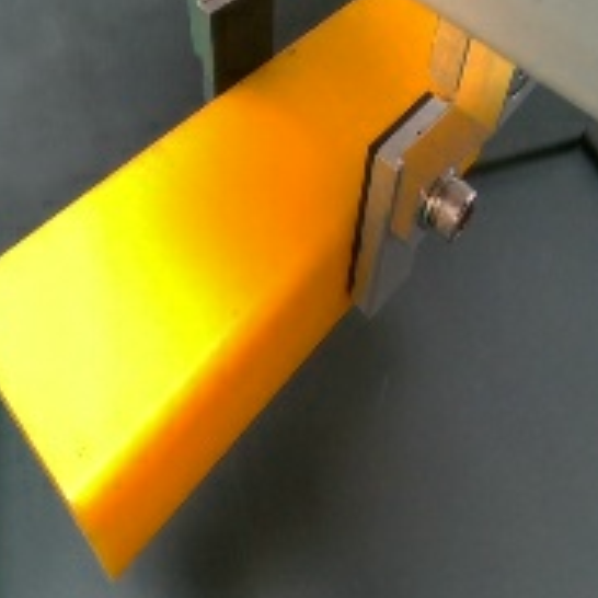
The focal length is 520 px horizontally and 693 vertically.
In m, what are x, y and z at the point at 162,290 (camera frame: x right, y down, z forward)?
(-0.027, -0.001, 0.102)

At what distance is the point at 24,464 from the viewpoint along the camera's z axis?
0.217 m

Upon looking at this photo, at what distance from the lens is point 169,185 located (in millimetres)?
116

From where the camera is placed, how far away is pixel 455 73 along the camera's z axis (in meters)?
0.106

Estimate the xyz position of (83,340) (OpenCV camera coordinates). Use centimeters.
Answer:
(-4.1, 0.6, 9.5)

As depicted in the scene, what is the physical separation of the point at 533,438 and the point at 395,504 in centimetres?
6.9

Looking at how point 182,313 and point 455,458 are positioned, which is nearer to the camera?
point 182,313

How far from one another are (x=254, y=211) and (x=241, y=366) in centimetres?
2.8

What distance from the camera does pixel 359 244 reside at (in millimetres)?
123

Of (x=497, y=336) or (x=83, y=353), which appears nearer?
(x=83, y=353)

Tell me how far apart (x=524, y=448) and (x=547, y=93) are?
17.7 centimetres

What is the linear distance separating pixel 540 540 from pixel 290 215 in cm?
16.3

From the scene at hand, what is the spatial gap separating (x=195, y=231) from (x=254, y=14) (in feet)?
0.175

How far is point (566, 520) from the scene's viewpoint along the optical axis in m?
0.216

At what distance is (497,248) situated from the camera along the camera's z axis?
11.50 inches

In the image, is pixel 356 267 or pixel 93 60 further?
pixel 93 60

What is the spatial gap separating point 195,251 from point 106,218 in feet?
0.068

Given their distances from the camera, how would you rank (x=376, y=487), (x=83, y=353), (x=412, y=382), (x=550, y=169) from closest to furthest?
(x=83, y=353)
(x=376, y=487)
(x=412, y=382)
(x=550, y=169)

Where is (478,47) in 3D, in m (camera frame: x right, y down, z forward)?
(0.033, -0.034, 0.096)

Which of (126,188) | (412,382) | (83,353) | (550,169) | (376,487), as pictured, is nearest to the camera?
(83,353)

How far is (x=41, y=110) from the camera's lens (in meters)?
0.253

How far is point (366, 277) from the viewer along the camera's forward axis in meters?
0.123

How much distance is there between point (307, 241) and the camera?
11.2 cm
